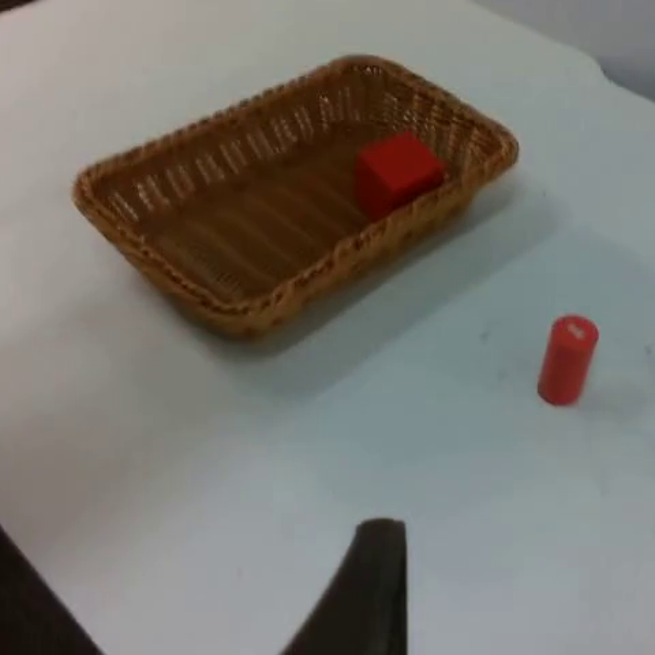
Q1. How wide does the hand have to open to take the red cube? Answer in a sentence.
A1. It measures about 6.5 cm.

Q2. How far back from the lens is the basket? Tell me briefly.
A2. Depth: 64.3 cm.

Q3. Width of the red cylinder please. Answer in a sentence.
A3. I'd estimate 2.6 cm.

